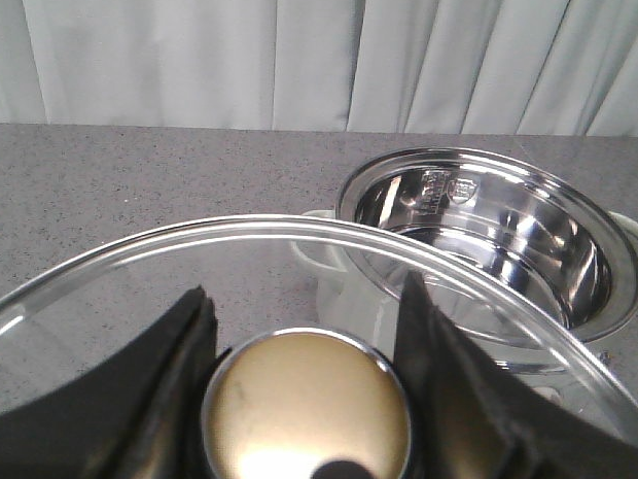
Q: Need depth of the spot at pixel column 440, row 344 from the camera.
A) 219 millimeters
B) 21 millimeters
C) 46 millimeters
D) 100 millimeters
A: D
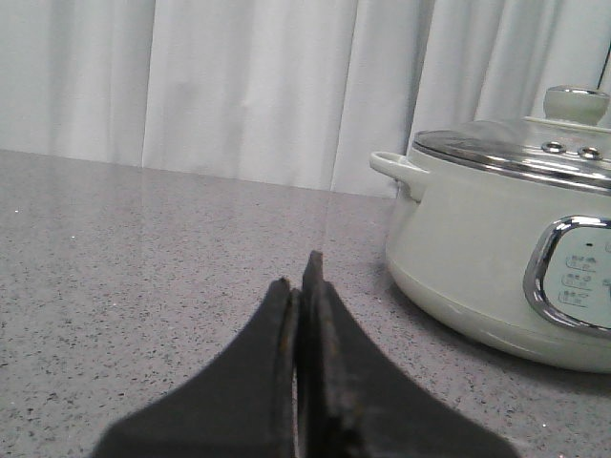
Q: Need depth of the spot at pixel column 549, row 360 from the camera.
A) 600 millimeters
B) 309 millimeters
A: B
